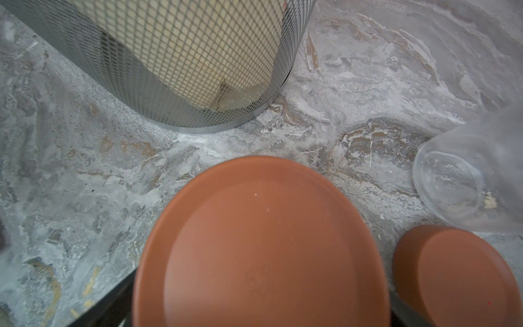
how far is the terracotta lid seen at column 455, row 279 off the gripper centerline, left or right in millimeters? Digits only. Positive means right.
=> 162
how far is the terracotta lid seen at column 455, row 279 in front of gripper along the direction its pointing
In millimeters, please. Digits only.
=> 30
How much higher or lower than the tool line is the terracotta lid seen at column 455, row 279, as seen by the wrist camera in millimeters? Digits only. Use signs: + is down.
=> 56
